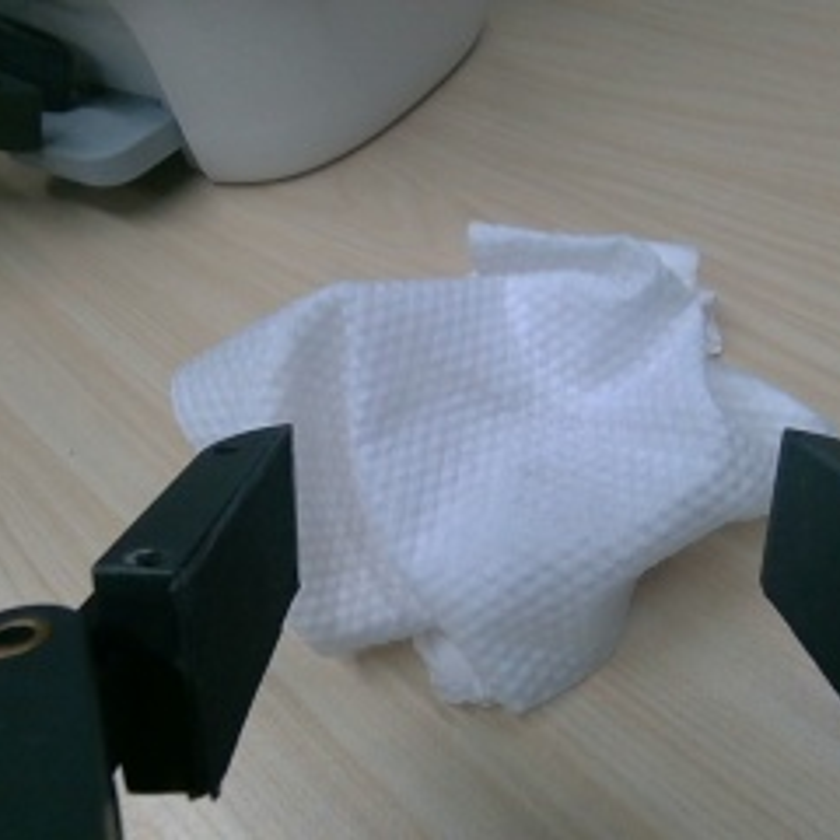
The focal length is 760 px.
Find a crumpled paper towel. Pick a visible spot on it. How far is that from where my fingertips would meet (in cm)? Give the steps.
Where the fingertips would meet: at (517, 464), depth ≈ 11.2 cm
Crumpled paper towel: at (505, 474), depth ≈ 15.8 cm
Ahead = object depth - fingertip depth = 15.8 - 11.2 = 4.6 cm
Right of the fingertips ≈ 0.1 cm
Down from the fingertips ≈ 0.5 cm
Straight-line distance = sqrt(ahead^2 + right^2 + down^2) = sqrt(4.6^2 + 0.1^2 + 0.5^2) = 4.6 cm
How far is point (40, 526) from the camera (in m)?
0.20
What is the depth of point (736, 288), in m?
0.23
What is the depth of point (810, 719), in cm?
14.6
